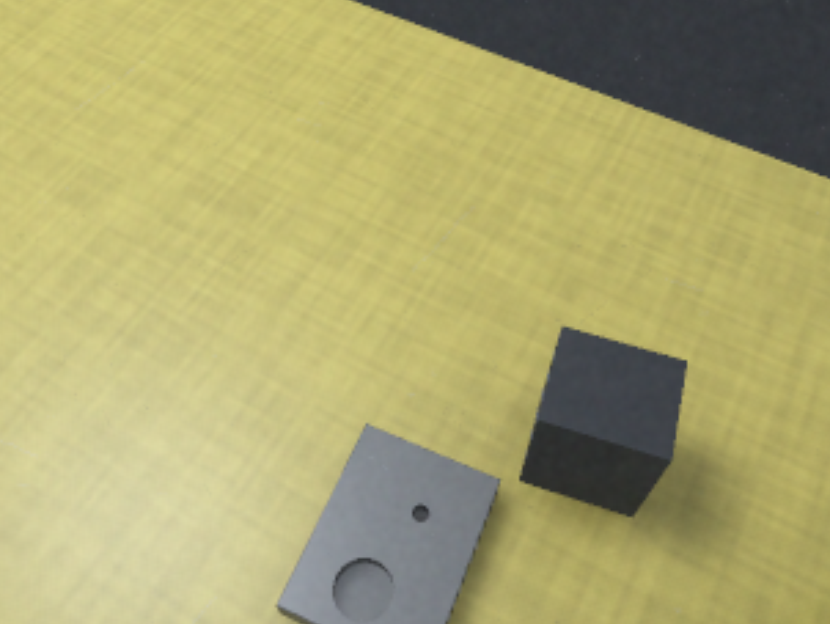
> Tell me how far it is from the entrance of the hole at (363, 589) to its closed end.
about 0.7 cm
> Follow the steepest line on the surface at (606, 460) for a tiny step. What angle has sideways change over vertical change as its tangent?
about 0°
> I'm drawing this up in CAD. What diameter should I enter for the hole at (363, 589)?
about 2.2 cm
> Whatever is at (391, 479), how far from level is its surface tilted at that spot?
about 0°
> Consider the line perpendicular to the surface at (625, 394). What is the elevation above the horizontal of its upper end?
about 90°
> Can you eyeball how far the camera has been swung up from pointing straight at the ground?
about 31°
